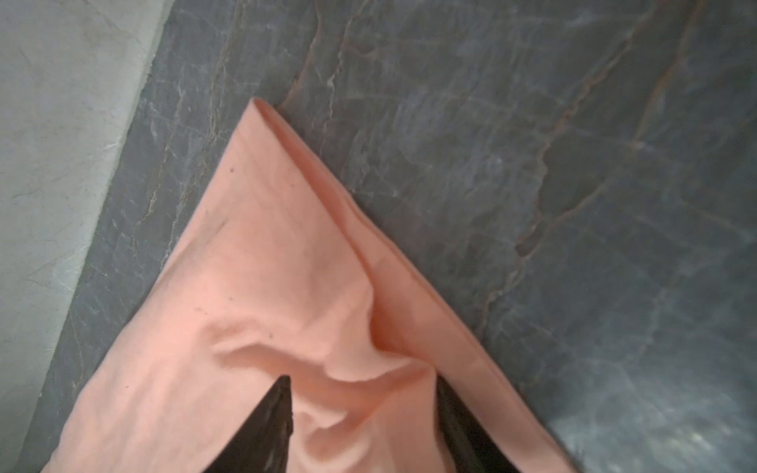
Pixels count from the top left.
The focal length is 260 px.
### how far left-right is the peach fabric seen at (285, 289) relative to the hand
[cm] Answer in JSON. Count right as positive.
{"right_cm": -3}

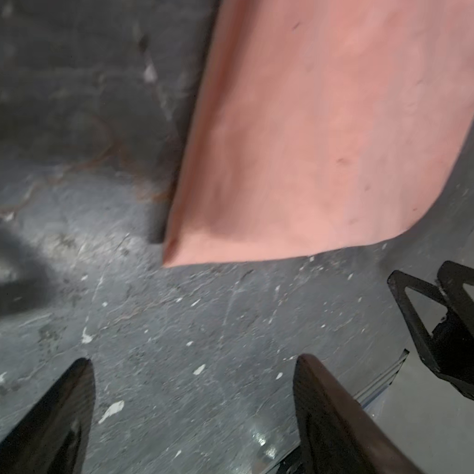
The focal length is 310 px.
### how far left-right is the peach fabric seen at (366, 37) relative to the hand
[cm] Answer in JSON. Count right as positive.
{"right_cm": 6}

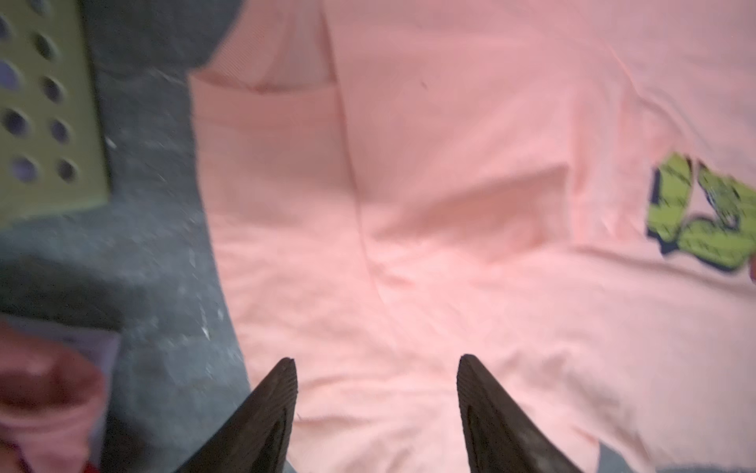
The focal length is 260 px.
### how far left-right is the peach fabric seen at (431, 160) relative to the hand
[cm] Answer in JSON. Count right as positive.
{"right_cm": 3}

